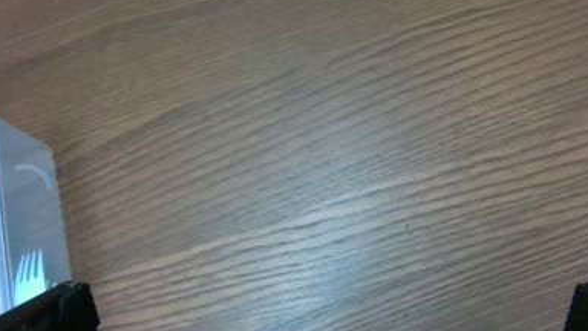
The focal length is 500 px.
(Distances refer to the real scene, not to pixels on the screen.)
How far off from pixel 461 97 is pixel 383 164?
0.284 ft

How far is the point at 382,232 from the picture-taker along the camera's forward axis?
384 millimetres

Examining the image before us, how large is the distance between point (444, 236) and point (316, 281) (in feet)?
0.34

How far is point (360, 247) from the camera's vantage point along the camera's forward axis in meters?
0.38

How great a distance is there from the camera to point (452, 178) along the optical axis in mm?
386

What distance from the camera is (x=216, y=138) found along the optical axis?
0.42m

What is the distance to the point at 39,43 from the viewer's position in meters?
0.47

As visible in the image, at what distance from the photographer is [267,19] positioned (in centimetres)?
44.3

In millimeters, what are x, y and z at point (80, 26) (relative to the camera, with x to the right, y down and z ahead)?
(-200, -131, 468)

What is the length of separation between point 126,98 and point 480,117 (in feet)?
0.99

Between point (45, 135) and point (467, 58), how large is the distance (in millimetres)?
372

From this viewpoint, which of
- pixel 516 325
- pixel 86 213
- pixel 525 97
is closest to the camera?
pixel 516 325

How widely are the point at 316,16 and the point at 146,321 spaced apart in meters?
0.29

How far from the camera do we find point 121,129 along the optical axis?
1.434ft

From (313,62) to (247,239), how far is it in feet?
0.52

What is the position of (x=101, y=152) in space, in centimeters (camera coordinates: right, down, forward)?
(-16.3, -1.2, 43.4)

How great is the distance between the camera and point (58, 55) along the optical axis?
0.46 meters

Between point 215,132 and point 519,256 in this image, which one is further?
point 215,132

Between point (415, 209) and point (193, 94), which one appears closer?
point (415, 209)

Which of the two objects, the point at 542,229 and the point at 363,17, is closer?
the point at 542,229

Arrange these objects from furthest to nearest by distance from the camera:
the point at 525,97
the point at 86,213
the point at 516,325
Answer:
the point at 86,213 > the point at 525,97 > the point at 516,325

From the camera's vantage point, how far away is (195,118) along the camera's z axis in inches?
16.91

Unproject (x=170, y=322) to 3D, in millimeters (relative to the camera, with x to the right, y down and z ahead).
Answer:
(-93, 119, 393)
